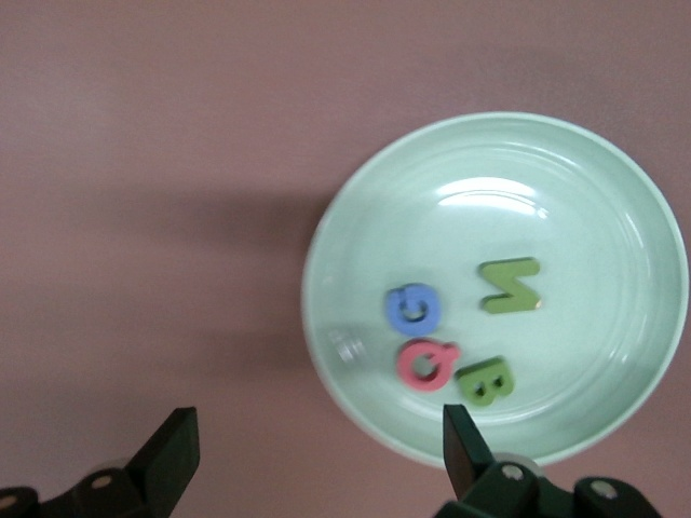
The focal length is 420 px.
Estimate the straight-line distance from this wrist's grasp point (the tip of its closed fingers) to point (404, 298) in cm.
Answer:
10.0

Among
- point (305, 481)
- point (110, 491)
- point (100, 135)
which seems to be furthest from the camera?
point (305, 481)

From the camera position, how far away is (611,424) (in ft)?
0.743

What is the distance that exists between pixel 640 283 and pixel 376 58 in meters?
0.190

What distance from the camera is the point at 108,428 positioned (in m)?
0.289

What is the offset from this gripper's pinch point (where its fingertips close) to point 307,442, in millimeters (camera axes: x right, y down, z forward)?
(-16, 62, 113)

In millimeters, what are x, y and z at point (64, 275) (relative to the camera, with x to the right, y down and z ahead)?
(-184, 10, 269)

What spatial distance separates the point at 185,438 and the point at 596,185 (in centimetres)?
22.8

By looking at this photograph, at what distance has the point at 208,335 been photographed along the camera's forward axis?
0.269m

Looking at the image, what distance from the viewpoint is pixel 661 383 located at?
0.810 ft

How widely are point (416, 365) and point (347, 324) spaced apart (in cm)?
5.0

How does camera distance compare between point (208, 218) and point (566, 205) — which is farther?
point (208, 218)

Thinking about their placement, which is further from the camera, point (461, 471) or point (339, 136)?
point (339, 136)

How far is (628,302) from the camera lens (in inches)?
9.10

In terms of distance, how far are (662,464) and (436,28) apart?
29.3 cm

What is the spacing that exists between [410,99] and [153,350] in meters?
0.224

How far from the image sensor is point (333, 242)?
0.765 ft

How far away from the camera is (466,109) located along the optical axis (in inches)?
9.02

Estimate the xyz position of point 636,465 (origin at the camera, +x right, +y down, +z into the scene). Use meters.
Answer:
(0.180, 0.128, 0.259)

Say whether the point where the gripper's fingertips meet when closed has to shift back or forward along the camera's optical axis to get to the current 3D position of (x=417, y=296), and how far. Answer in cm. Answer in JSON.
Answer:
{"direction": "forward", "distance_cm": 8.0}

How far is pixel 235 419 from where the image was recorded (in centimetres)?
27.8

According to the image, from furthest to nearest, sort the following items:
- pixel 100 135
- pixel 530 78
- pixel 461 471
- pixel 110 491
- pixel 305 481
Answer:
pixel 305 481, pixel 100 135, pixel 530 78, pixel 461 471, pixel 110 491

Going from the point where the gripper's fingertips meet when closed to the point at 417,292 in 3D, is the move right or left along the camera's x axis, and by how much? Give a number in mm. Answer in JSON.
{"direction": "right", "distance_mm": 51}

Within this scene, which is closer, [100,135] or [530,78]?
[530,78]

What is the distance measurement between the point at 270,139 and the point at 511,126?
0.432ft

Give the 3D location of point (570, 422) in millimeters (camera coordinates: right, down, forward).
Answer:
(129, 94, 239)

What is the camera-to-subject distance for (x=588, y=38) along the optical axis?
217 millimetres
